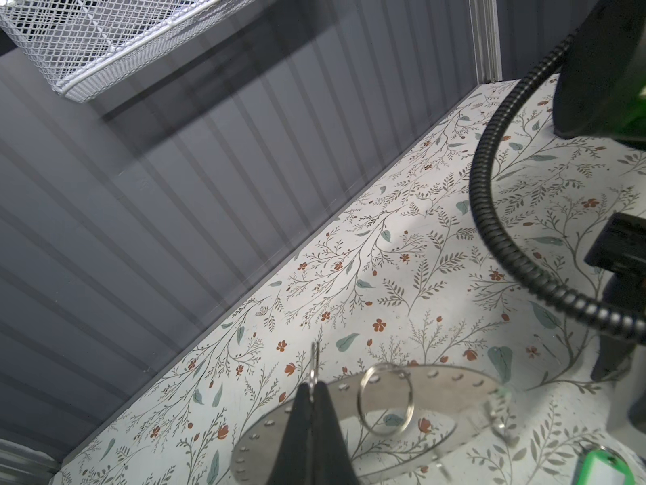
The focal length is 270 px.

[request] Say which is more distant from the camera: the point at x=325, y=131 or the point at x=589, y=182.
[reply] Looks like the point at x=325, y=131.
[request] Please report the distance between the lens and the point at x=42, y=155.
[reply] 33.3 cm, roughly.
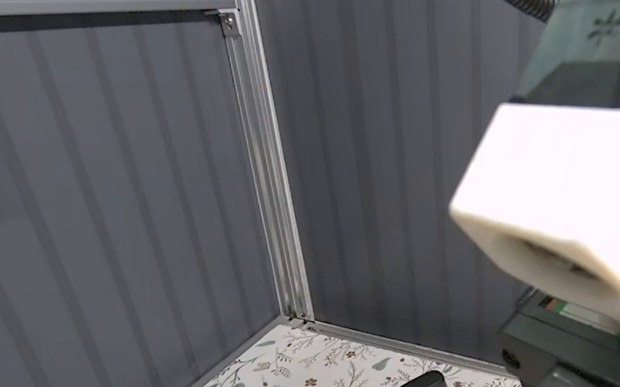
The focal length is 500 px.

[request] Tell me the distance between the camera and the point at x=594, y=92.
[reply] Close to 6.5 cm.
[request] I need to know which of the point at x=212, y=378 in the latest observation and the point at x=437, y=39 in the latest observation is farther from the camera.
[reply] I'd go with the point at x=212, y=378 in the latest observation.
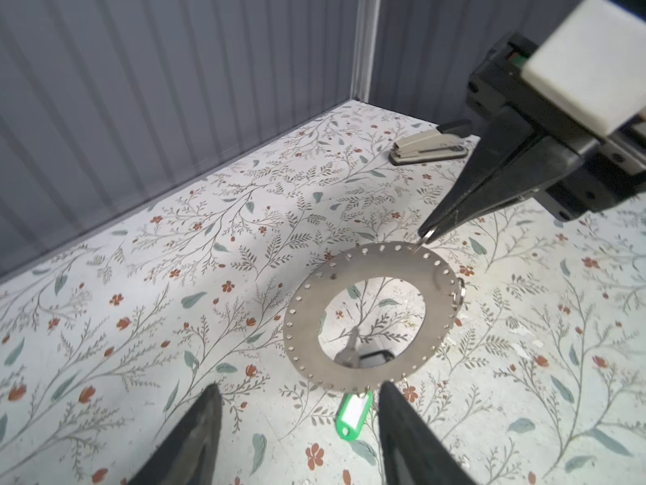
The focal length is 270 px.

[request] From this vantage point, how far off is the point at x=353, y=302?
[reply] That's 33.9 cm.
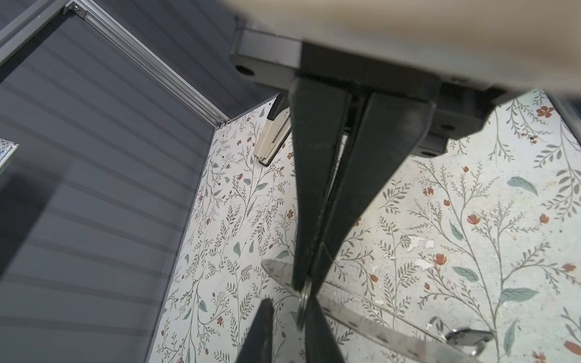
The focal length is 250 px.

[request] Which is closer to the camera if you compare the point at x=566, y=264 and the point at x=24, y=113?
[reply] That would be the point at x=566, y=264.
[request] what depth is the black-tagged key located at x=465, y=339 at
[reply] The black-tagged key located at x=465, y=339 sits about 24.8 cm away.
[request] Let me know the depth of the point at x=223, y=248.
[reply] The camera is 52.3 cm from the point at x=223, y=248.
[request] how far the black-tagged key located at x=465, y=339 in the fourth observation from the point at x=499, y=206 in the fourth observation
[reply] Straight line: 13.6 cm.
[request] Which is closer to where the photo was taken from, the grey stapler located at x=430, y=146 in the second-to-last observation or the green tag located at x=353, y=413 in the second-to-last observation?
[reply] The green tag is closer to the camera.
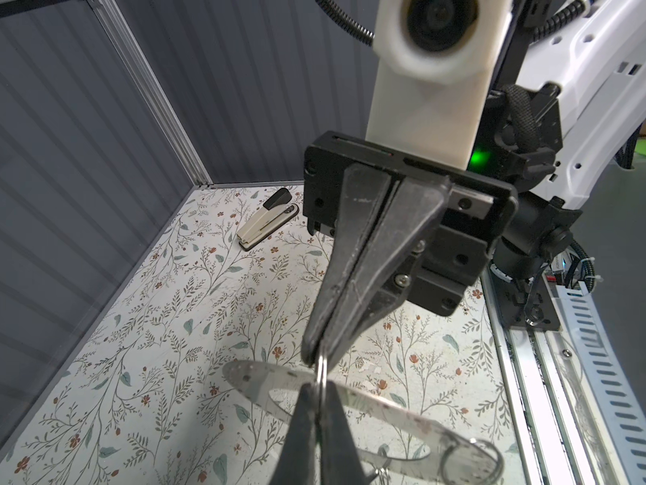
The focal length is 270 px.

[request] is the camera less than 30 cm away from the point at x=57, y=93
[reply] no
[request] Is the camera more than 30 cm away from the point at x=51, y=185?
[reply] yes
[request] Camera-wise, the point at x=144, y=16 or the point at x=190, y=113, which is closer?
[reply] I'd say the point at x=144, y=16.
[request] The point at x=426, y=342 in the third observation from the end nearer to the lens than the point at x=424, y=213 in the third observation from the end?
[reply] yes
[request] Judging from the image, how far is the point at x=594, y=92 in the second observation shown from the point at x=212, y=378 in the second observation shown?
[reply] My estimate is 74.3 cm.
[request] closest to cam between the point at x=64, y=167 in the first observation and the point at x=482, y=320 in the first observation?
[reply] The point at x=482, y=320 in the first observation.
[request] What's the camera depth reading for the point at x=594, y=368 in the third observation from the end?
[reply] The camera is 29.9 cm from the point at x=594, y=368 in the third observation from the end.
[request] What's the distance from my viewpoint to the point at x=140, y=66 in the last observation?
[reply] It's roughly 62.0 cm from the lens.
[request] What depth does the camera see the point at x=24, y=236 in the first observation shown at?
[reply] Roughly 34.5 cm.
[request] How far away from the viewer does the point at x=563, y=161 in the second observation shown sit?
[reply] It's roughly 6.5 cm from the lens.
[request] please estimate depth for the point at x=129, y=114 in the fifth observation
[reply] Close to 62.9 cm.
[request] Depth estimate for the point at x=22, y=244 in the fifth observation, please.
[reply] That's 44.7 cm.
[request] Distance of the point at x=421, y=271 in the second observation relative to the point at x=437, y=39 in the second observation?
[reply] Best guess: 30.4 cm.
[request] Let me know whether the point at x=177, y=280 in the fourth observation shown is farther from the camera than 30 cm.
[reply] yes
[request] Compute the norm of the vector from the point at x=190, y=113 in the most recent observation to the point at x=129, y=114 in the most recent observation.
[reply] It comes to 13.7 cm.
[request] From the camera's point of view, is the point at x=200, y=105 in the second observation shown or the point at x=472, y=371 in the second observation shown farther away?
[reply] It would be the point at x=200, y=105 in the second observation shown.
